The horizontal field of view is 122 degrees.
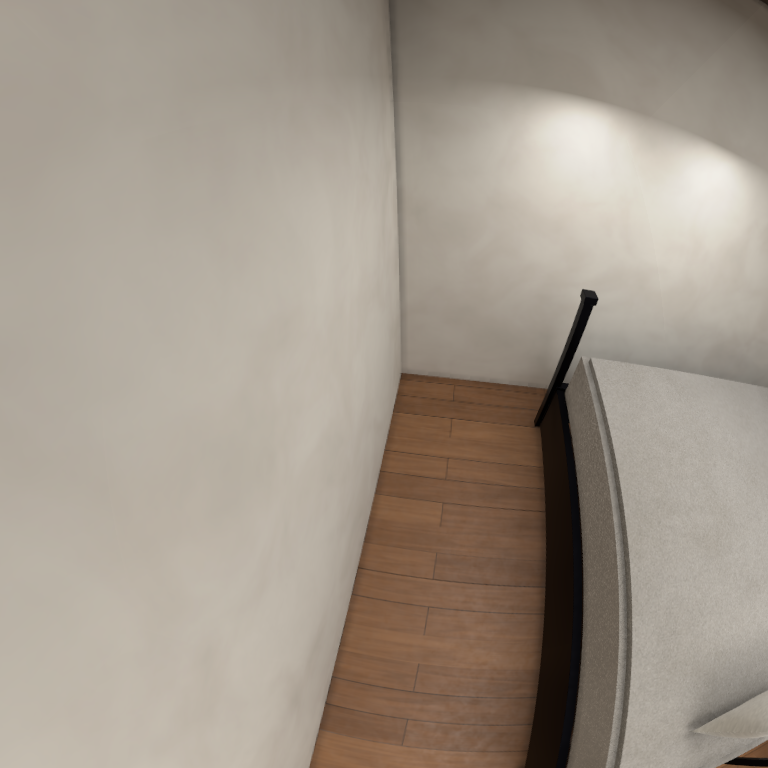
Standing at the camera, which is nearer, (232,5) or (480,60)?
(232,5)

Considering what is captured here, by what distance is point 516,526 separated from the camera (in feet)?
5.50

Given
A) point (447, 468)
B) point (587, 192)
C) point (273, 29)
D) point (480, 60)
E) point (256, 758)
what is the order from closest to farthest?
point (273, 29)
point (256, 758)
point (480, 60)
point (587, 192)
point (447, 468)

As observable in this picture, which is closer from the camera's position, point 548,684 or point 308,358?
point 308,358

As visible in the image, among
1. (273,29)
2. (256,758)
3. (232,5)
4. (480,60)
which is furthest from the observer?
(480,60)

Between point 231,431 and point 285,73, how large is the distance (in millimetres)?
586

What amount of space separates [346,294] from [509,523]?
1425 mm

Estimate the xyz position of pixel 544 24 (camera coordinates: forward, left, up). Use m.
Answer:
(0.800, -0.633, 1.417)

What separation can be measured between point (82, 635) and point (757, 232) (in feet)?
8.85

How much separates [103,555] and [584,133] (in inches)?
74.50

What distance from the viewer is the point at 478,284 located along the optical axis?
71.99 inches

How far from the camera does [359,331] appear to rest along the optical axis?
45.87 inches

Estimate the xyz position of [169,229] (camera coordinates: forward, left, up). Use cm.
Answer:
(30.1, 22.1, 15.9)

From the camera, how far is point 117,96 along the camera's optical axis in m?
0.18

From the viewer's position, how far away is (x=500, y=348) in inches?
83.51

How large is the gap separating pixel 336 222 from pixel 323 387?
40.5 cm

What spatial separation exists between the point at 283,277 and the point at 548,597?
168.4 cm

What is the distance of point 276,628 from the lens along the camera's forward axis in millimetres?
655

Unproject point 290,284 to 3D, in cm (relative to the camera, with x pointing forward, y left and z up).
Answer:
(61.6, 16.8, 17.9)

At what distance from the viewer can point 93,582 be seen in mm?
222

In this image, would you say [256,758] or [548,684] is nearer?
[256,758]

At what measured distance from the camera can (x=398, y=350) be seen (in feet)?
7.16

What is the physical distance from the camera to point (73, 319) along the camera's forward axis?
0.684ft
